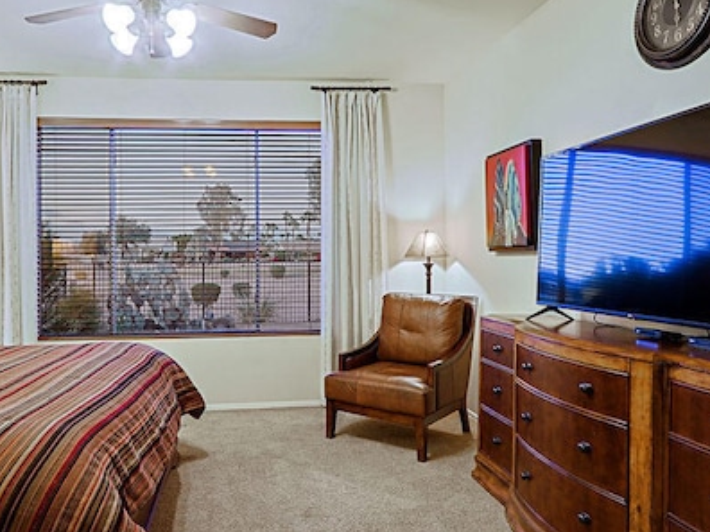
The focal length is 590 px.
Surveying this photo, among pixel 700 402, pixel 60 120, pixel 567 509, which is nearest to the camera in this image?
pixel 700 402

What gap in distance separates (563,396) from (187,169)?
3.46 metres

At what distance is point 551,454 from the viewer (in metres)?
2.42

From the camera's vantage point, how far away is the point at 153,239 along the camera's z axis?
183 inches

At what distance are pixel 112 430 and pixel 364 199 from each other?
3236 millimetres

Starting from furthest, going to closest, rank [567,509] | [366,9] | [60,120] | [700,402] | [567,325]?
[60,120] → [366,9] → [567,325] → [567,509] → [700,402]

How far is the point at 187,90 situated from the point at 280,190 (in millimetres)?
1097

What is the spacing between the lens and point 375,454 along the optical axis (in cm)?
360

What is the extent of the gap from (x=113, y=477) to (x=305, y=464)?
1.86 meters

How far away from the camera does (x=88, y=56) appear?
157 inches

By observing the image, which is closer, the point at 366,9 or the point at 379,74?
the point at 366,9

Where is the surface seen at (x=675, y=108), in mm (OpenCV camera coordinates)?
(1297, -646, 2517)

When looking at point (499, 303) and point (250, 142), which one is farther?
point (250, 142)

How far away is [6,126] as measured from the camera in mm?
4284

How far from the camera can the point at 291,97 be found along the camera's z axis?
480cm

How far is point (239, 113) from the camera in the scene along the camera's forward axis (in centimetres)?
471

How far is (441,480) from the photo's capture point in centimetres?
323

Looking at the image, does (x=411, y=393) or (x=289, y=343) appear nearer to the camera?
(x=411, y=393)

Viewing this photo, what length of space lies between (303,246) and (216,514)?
2.57 metres

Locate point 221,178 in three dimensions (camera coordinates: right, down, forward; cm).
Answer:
(-110, -72, 475)

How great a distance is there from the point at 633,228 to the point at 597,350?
20.3 inches

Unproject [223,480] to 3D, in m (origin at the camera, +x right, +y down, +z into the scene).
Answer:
(-0.71, 1.16, 3.13)

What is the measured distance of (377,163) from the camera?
4.82 metres
